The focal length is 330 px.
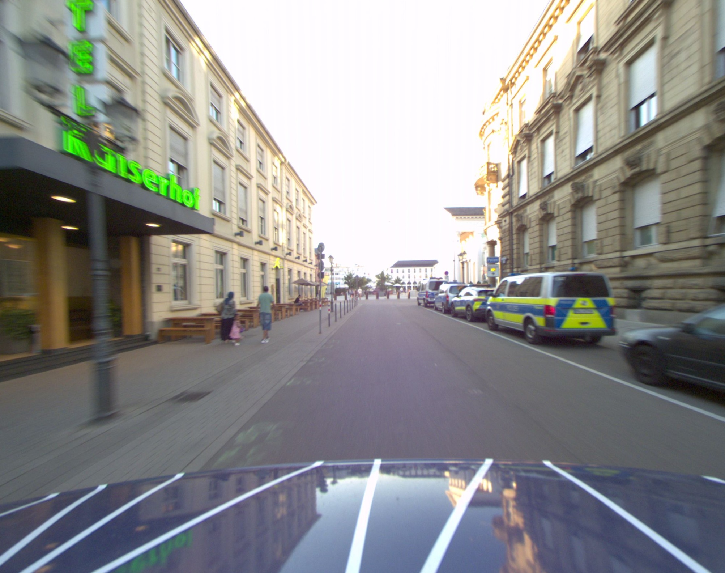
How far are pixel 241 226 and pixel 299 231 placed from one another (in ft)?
42.4

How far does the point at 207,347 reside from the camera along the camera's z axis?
10.1 metres

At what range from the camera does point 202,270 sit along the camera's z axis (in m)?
13.2

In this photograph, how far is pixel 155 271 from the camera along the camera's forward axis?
10496mm

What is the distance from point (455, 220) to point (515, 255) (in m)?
56.5

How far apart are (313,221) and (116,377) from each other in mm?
30690

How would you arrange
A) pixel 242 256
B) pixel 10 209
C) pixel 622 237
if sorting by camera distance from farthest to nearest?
pixel 242 256 > pixel 622 237 > pixel 10 209

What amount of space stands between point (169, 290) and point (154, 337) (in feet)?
5.50

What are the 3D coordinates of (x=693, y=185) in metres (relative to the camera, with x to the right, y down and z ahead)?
(10.89, -3.30, 10.39)

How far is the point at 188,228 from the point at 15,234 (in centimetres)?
358

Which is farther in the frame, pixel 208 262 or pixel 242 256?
pixel 242 256

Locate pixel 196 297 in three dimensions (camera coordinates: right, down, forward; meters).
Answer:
(-6.23, 0.43, 12.77)

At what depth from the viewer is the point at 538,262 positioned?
20.7 metres

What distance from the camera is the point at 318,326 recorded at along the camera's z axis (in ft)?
53.3

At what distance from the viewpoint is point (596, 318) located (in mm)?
7681

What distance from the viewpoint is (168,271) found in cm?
1116

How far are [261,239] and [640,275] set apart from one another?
18815 millimetres

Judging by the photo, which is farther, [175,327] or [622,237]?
[622,237]

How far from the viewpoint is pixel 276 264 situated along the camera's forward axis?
22808 millimetres

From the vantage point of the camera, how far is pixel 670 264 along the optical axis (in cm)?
1124

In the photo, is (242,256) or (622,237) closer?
(622,237)

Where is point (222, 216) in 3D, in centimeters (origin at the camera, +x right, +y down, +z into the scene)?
(-632, -315, 1537)

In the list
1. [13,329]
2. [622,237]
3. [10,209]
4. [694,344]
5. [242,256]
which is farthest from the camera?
[242,256]
